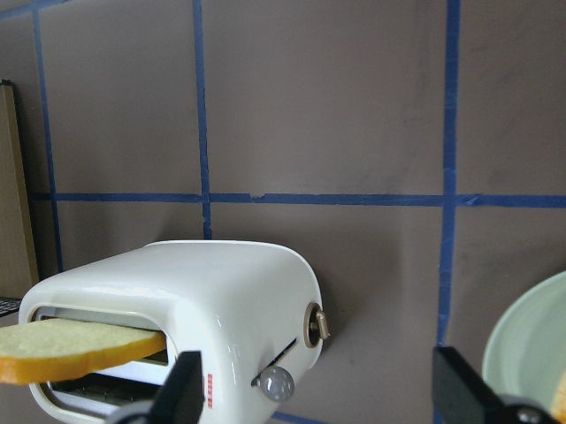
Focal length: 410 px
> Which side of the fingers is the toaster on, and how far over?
Left by 44mm
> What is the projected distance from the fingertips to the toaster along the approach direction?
About 125mm
